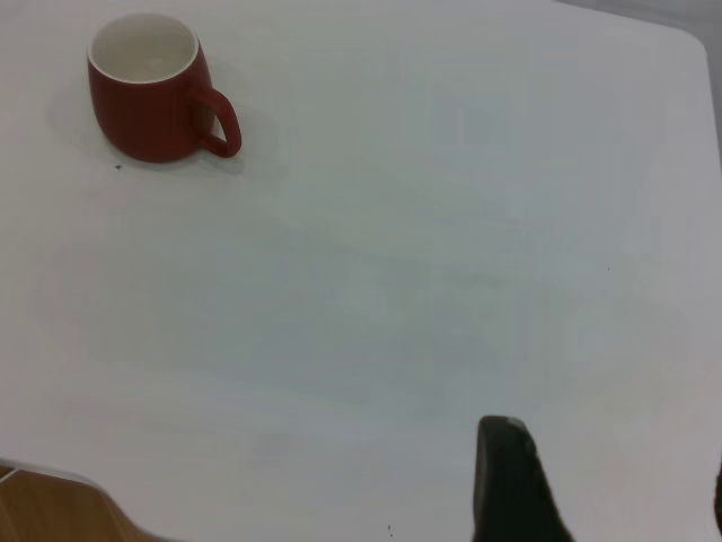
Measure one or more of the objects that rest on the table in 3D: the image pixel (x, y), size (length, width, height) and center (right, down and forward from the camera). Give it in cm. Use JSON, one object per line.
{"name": "red mug", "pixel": [153, 97], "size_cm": [11.1, 8.3, 9.1], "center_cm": [-15.3, -14.3, 56.2]}

